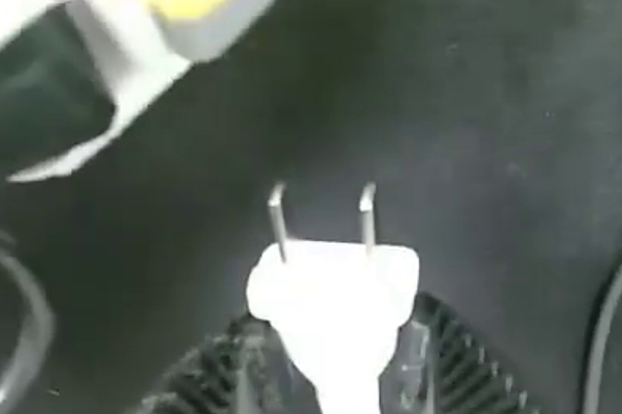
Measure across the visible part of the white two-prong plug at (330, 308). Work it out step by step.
Physical size ≈ 2.9 cm
Opposite edges: (248, 287), (400, 326)
Size in the image = √((400 - 248)² + (326 - 287)²) = 157 px
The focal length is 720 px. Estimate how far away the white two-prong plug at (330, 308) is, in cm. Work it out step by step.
Distance = focal length · physical size / size in the image = 720 · 2.9 / 157 = 13.3 cm
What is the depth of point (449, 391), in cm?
10.8
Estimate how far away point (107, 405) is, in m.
0.21
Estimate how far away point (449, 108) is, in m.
0.18
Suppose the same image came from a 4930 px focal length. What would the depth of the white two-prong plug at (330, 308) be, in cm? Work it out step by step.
Distance = focal length · physical size / size in the image = 4930 · 2.9 / 157 = 91.1 cm
